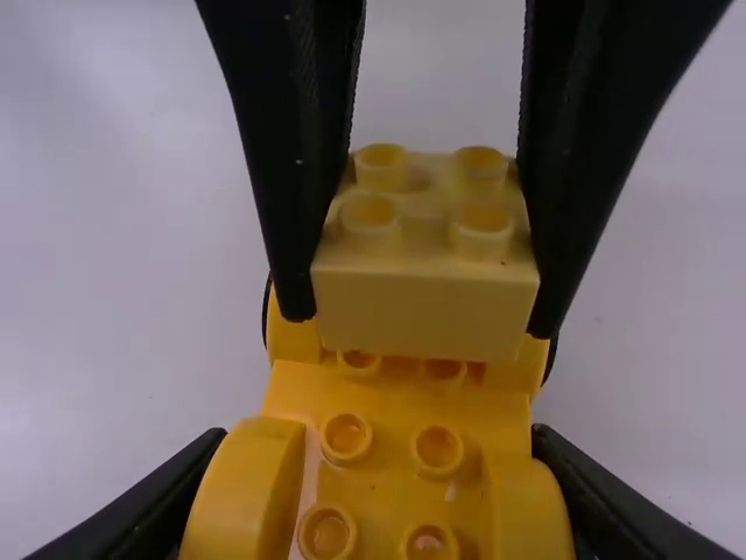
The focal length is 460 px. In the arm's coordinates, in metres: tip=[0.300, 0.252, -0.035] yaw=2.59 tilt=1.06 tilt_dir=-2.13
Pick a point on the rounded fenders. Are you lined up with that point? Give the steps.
Rounded fenders: pixel (251, 495)
Going straight down, the gripper lands at: (377, 453)
Offset right in the picture ≈ -0.019 m
Offset up in the picture ≈ -0.013 m
Picture right, in the arm's axes = (cos(yaw), sin(yaw)) = (cos(2.59), sin(2.59)) = (-0.852, 0.524)
Picture up, in the arm's axes = (-sin(yaw), cos(yaw)) = (-0.524, -0.852)
Move = offset right × picture right + offset up × picture up = -0.019 × (-0.852, 0.524) + (-0.013) × (-0.524, -0.852) = (0.023, 0.001) m
Target = tip + move = (0.300, 0.252) + (0.023, 0.001) = (0.323, 0.253) m
Length of the move = √(0.023² + 0.001²) = 0.023 m
Lined up (within 0.02 m)? 0.023 ≥ 0.02, so no
